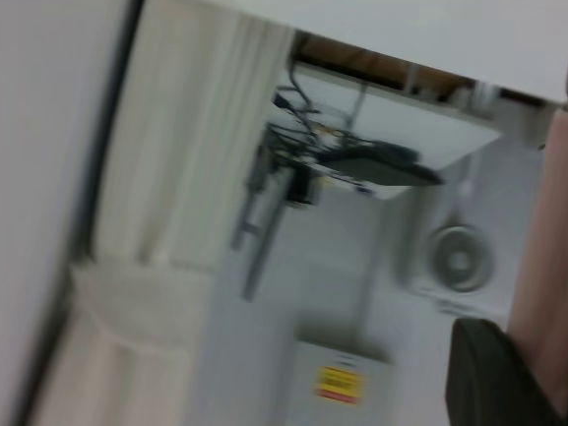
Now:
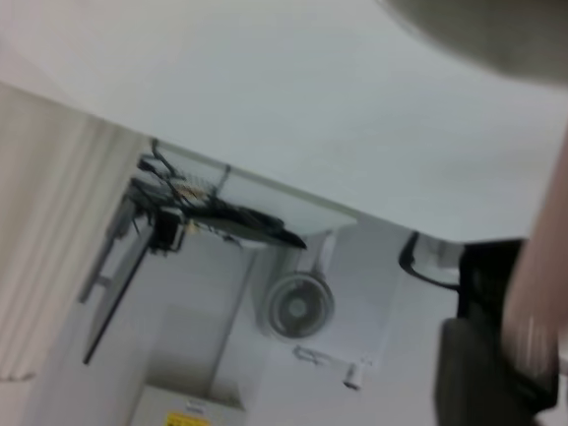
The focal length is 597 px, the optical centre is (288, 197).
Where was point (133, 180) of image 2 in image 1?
[268, 125]
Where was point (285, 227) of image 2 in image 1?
[422, 162]
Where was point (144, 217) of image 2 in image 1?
[278, 173]
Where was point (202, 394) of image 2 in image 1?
[350, 349]
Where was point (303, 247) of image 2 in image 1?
[441, 183]
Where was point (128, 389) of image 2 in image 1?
[279, 344]
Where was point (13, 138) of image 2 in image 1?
[175, 45]
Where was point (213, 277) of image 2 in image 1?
[349, 235]
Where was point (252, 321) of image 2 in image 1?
[392, 276]
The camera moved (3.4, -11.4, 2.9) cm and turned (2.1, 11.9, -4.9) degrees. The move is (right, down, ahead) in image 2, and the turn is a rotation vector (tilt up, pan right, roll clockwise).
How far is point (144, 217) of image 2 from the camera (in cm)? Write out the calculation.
Match in image 1: (278, 173)
Lens distortion: small
With the camera's turn undone = (278, 173) rotated by (-2.1, -11.9, 4.9) degrees = (153, 188)
Shift in y = 188 − 217 = -29 px
Pixels from centre = 188 − 197 = -9 px
Depth = (focal length × move down − pixels from centre × move ahead) / shift = (597 × (-11.4) − (-9) × 2.9) / (-29) = (-6805.8 − (-26.1)) / (-29) = -6779.7 / (-29) = 233.8 cm
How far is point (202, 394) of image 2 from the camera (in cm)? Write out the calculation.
Match in image 1: (350, 349)
Lens distortion: small
With the camera's turn undone = (350, 349) rotated by (-2.1, -11.9, 4.9) degrees = (211, 372)
Shift in y = 372 − 394 = -22 px
Pixels from centre = 372 − 197 = 175 px
Depth = (focal length × move down − pixels from centre × move ahead) / shift = (597 × (-11.4) − 175 × 2.9) / (-22) = (-6805.8 − 507.5) / (-22) = -7313.3 / (-22) = 332.4 cm
